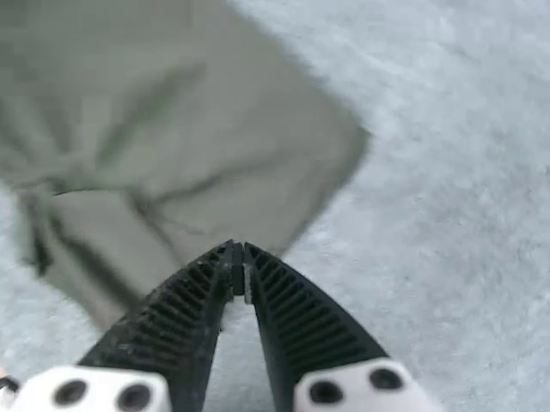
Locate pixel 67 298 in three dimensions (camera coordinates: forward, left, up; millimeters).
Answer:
(247, 128, -62)

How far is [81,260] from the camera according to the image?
24.2 cm

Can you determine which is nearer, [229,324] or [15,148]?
[15,148]

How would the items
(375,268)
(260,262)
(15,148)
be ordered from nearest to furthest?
(260,262) < (15,148) < (375,268)

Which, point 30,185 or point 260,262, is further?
point 30,185

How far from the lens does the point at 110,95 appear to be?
0.217 meters

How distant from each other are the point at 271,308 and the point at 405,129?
17.8 centimetres

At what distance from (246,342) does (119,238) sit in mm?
114

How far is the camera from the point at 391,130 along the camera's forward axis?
0.240 metres

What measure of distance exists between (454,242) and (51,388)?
25.9 cm

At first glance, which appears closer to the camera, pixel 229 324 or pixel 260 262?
pixel 260 262

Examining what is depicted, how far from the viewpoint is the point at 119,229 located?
9.43 inches

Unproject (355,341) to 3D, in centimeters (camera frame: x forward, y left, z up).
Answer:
(8.9, -1.9, -3.2)

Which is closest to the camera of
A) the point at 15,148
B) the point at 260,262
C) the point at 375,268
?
the point at 260,262

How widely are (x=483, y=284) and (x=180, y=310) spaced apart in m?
0.258

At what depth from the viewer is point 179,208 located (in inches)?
9.45

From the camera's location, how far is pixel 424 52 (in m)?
0.230

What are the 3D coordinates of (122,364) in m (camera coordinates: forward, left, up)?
(0.081, 0.030, -0.034)

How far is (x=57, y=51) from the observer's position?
207mm

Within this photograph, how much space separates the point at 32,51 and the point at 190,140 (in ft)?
0.304

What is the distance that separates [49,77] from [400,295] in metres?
0.258

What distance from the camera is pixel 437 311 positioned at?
0.284 m

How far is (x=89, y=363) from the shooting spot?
80 mm
